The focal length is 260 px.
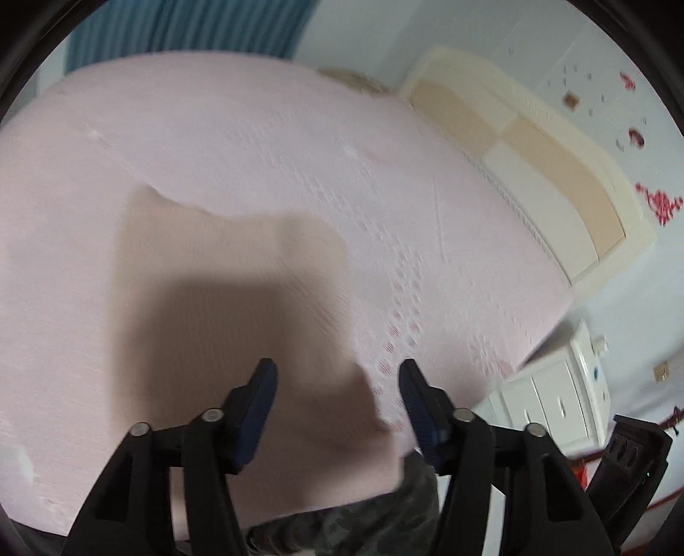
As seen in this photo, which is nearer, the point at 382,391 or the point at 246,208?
the point at 382,391

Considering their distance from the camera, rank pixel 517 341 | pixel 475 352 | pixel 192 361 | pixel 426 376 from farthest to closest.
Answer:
pixel 517 341
pixel 475 352
pixel 426 376
pixel 192 361

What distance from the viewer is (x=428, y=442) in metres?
0.074

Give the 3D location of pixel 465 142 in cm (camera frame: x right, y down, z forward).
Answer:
(70.5, -85.5, 116.1)

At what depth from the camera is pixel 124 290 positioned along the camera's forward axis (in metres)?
0.190

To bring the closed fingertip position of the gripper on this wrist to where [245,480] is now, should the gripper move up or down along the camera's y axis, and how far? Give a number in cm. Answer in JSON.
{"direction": "down", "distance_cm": 10.7}

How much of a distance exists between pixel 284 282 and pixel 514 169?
1290 mm

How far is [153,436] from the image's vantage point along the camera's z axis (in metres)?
0.063

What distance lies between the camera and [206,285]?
0.233 metres

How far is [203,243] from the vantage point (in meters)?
0.256

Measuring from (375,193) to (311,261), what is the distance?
0.249m

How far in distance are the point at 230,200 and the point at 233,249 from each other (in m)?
0.084

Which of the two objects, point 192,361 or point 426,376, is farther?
point 426,376

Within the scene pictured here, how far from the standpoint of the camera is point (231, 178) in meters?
0.329

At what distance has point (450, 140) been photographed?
122.0 centimetres

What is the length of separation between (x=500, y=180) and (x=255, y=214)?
1.269m

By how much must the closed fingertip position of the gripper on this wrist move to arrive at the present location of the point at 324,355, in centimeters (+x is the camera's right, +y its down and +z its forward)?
(-1.4, 2.3, 12.1)

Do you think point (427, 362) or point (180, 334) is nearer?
point (180, 334)

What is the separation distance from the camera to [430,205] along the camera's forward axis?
0.557m

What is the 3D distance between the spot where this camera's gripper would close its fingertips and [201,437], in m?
0.079

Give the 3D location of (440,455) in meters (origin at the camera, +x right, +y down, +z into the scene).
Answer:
(0.031, 0.049, 0.066)

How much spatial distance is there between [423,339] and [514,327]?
0.275 meters

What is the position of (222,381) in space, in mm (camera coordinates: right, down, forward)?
(-96, 71, 195)

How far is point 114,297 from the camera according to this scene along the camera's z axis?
18.2cm

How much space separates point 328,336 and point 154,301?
6.94 inches

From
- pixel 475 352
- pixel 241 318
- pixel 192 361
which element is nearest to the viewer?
pixel 192 361

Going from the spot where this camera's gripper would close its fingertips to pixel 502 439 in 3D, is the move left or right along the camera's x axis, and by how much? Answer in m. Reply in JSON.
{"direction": "right", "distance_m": 0.056}
